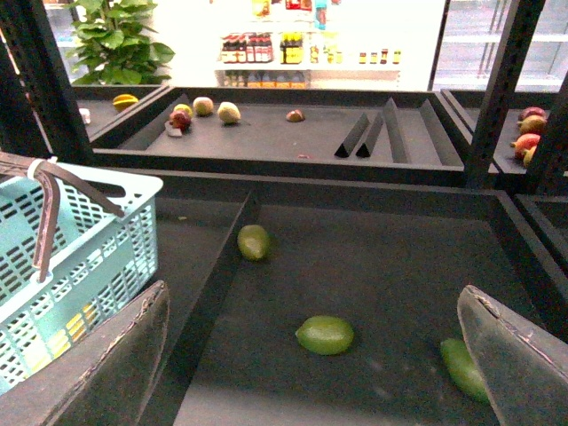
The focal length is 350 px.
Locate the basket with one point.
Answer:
[88,258]

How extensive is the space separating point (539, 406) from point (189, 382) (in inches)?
19.96

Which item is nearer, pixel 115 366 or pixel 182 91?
pixel 115 366

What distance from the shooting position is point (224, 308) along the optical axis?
61.1 cm

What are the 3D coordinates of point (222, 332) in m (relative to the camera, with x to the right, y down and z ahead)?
(-0.100, 0.187, 0.572)

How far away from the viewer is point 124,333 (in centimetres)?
7.6

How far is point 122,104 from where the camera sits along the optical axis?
5.037 feet

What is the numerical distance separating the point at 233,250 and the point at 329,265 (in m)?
0.19

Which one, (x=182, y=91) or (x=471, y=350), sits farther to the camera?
(x=182, y=91)

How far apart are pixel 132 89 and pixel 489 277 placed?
1.69 m

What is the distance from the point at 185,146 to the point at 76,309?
82.1 centimetres

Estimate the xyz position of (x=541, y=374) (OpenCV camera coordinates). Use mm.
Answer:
(53, 32, 71)

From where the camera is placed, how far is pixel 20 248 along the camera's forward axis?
1.995ft

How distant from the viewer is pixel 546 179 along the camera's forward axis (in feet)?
2.62

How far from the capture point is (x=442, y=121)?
1.28 m

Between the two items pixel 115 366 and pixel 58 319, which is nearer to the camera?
pixel 115 366

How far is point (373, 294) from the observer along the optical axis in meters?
0.64

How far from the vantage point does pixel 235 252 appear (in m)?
0.70
